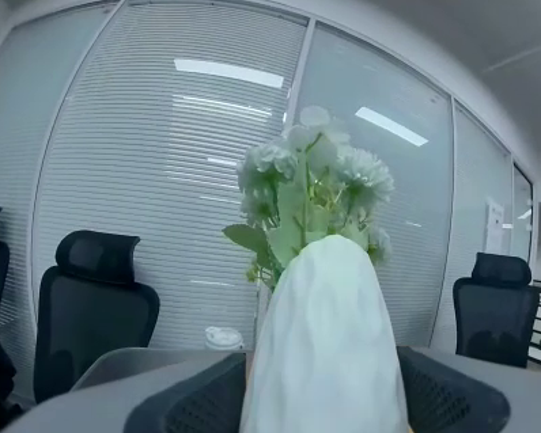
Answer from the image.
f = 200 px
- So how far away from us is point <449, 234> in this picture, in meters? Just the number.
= 0.936
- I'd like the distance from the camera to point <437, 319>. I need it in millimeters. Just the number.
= 880
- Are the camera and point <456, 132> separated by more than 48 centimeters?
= yes
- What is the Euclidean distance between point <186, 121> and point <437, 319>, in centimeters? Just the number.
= 166.6
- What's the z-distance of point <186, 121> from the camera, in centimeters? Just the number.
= 80.2
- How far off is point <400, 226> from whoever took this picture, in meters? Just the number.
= 0.893
